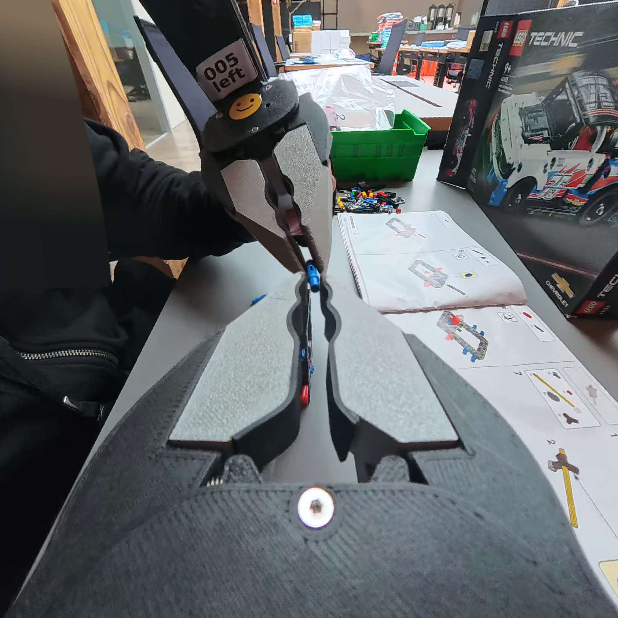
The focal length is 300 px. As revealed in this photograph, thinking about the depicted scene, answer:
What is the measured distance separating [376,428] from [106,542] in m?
0.05

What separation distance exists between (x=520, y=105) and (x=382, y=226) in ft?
0.84

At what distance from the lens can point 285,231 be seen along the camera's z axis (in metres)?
0.16

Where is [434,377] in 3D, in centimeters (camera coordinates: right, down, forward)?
(3.4, 1.8, 8.0)

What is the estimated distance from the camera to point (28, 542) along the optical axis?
0.902 feet

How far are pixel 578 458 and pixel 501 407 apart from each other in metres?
0.06

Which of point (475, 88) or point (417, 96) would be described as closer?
point (475, 88)

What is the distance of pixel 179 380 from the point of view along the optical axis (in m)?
0.08

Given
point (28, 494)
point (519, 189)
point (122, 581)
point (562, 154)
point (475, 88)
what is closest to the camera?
point (122, 581)

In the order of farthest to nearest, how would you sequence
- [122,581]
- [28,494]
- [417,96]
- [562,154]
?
[417,96], [562,154], [28,494], [122,581]

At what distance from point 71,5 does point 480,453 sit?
1.15 m

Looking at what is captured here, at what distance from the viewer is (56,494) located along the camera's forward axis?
274 millimetres

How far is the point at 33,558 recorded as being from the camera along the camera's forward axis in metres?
0.28

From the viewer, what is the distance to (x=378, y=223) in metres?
0.51

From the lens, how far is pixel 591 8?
30.2 cm

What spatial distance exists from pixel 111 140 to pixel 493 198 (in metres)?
0.56

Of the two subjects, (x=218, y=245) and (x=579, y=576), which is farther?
(x=218, y=245)

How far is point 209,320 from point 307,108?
0.24 meters

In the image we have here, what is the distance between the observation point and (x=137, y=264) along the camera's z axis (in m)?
0.39

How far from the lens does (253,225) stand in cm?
17.1

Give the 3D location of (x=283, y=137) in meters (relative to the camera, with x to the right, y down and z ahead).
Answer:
(-0.016, -0.111, 0.188)

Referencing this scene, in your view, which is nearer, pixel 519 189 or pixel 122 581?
pixel 122 581

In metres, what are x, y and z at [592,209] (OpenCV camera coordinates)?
(0.297, -0.105, 0.302)
